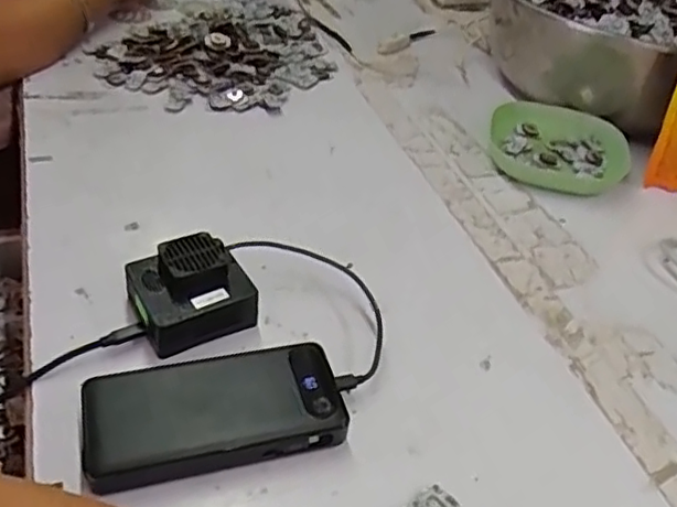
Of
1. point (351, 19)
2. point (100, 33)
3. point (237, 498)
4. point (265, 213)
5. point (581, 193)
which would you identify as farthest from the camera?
point (351, 19)

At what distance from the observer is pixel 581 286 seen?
595 mm

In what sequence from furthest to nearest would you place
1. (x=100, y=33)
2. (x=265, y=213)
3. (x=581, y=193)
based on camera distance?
1. (x=100, y=33)
2. (x=581, y=193)
3. (x=265, y=213)

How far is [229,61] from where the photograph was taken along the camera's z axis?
826 mm

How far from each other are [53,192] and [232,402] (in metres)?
0.30

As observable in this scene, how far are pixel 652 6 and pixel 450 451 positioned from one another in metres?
0.58

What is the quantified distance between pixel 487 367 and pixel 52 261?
0.34 metres

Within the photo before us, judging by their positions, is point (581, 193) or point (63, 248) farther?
point (581, 193)

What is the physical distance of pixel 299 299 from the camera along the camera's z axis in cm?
53.9

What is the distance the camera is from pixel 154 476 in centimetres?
40.5

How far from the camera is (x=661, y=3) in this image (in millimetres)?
766

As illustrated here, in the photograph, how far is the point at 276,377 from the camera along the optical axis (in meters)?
0.44

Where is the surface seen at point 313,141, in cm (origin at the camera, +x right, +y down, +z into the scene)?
(-2.6, -11.5, 71.1)

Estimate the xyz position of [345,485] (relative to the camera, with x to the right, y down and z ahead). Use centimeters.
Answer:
(0.4, 14.1, 42.0)

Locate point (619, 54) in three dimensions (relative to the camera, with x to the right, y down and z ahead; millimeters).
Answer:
(297, -211, 733)

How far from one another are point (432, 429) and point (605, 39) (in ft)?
1.62

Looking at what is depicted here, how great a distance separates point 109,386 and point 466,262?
0.31m

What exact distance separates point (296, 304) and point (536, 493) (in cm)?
21.7

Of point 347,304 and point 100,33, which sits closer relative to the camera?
point 347,304

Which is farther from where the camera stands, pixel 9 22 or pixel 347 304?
pixel 9 22

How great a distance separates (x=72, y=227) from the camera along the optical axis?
1.874ft

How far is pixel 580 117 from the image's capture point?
0.79 meters

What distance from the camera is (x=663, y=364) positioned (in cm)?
53.0
